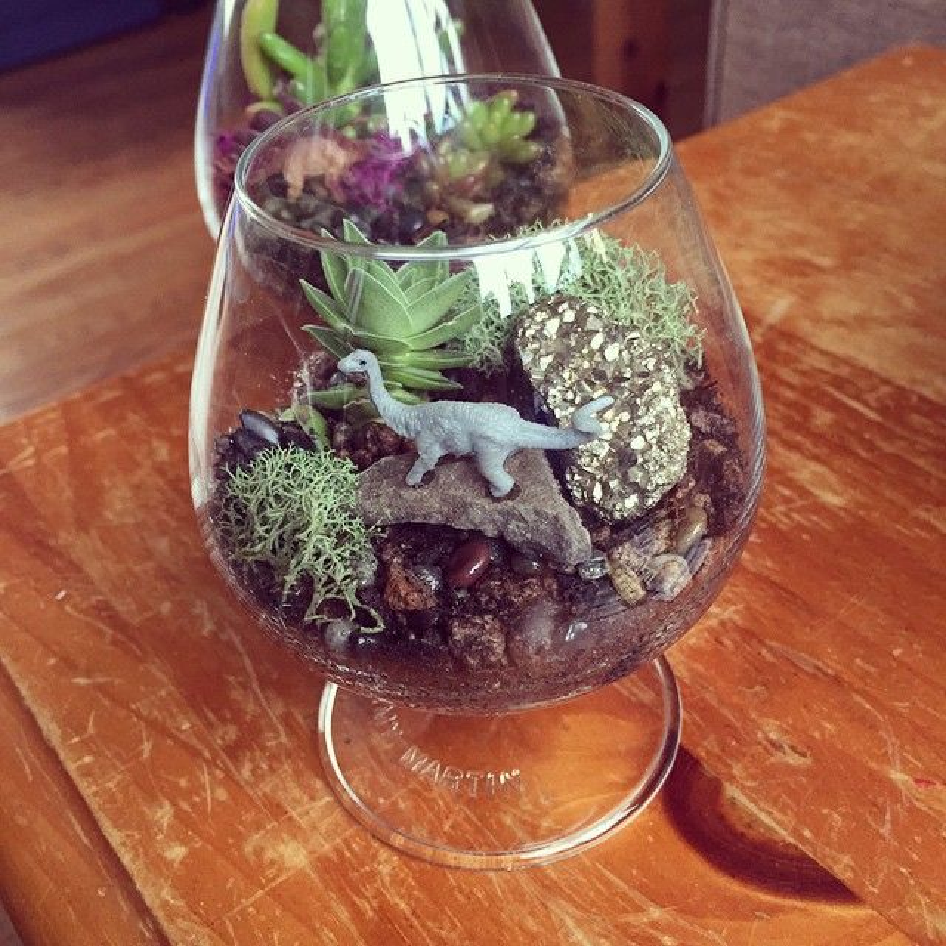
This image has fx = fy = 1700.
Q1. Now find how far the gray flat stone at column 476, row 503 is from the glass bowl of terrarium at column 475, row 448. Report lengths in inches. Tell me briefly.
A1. I'd say 0.4 inches.

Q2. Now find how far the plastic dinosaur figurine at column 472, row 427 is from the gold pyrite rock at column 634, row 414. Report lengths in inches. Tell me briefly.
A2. I'd say 1.1 inches.

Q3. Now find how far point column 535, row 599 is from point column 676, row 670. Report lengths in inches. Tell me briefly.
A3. I'd say 3.2 inches.

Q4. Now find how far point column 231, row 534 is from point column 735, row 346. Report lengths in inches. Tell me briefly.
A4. I'd say 4.0 inches.

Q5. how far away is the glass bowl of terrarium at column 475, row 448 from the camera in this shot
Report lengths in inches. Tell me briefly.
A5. Its depth is about 11.3 inches.

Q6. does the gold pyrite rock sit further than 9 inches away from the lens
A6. yes

